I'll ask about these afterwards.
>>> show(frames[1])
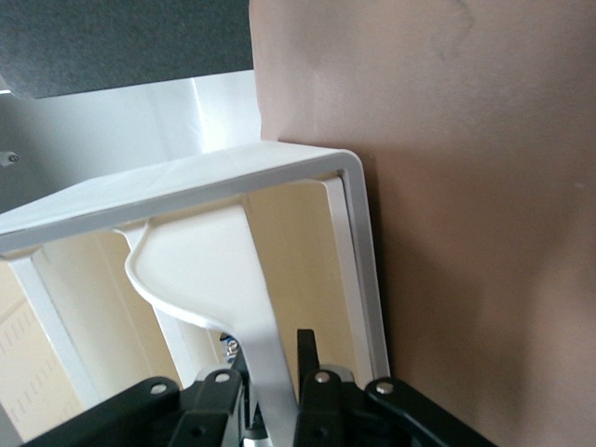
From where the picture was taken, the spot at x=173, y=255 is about 0.172 m away.
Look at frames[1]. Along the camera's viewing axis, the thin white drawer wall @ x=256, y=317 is 0.123 m out.
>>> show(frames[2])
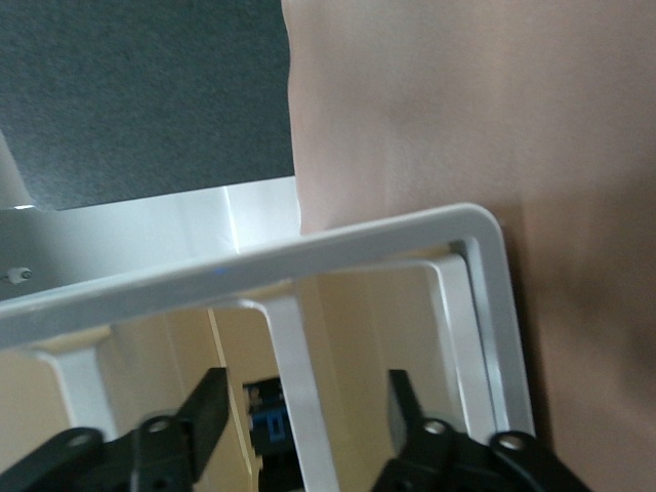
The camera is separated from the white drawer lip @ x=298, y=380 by 0.134 m.
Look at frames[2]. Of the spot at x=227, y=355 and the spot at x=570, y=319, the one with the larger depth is the spot at x=227, y=355.
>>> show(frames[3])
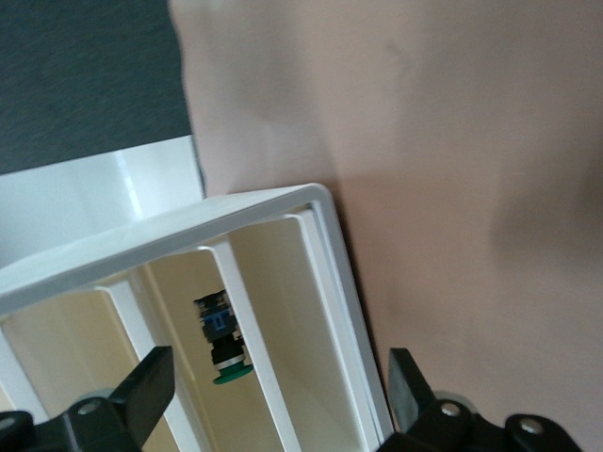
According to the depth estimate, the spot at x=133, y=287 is 0.224 m from the camera.
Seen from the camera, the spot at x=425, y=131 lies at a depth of 0.182 m.
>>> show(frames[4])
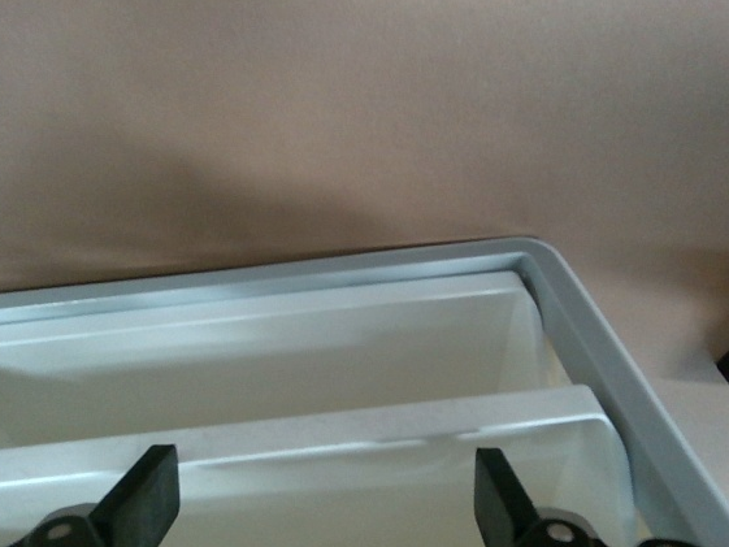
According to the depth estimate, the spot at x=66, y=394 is 0.224 m from the camera.
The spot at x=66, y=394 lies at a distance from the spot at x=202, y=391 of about 0.060 m.
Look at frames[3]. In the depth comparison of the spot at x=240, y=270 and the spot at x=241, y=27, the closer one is the spot at x=240, y=270.
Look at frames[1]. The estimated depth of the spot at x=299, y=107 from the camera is 0.404 m.
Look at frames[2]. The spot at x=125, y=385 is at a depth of 0.134 m.
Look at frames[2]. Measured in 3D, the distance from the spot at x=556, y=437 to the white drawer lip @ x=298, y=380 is 0.107 m.
